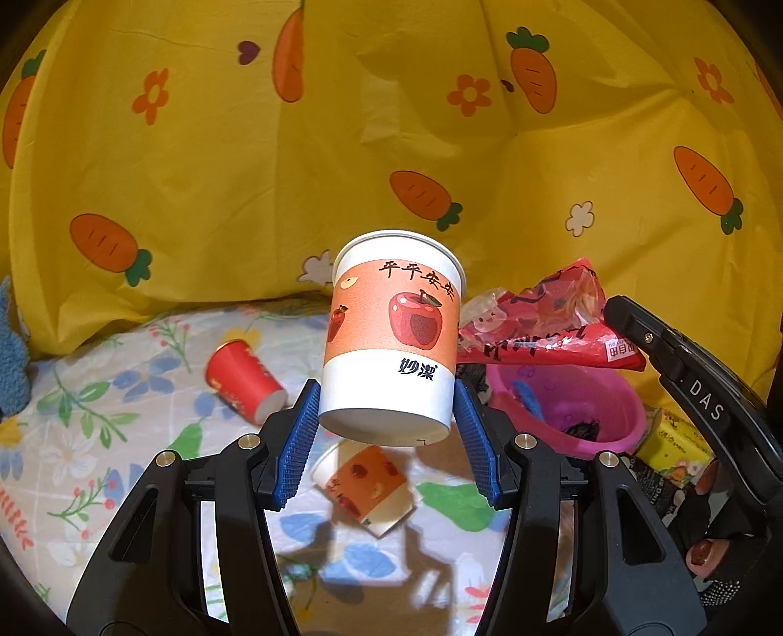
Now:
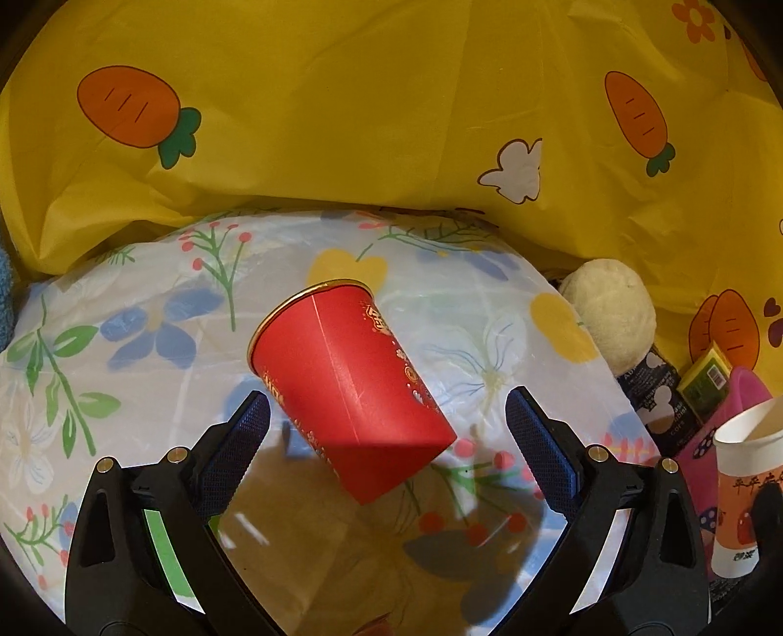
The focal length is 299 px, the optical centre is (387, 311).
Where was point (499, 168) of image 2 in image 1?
[305, 272]
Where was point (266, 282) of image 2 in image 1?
[202, 349]
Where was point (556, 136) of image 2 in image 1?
[344, 239]
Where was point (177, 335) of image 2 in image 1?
[161, 381]
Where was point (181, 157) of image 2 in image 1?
[141, 279]
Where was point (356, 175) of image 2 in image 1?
[238, 287]
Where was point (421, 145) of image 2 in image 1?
[265, 269]
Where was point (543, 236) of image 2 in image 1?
hidden
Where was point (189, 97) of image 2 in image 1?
[143, 242]
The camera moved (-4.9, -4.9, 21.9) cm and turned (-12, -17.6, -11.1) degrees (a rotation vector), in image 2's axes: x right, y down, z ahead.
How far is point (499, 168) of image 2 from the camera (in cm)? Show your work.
Match in image 1: (305, 272)
Lens distortion: too large to triangulate
Estimated depth ~ 19.0 cm
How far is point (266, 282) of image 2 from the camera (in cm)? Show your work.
Match in image 1: (202, 349)
Lens distortion: too large to triangulate
Estimated depth ~ 21.7 cm
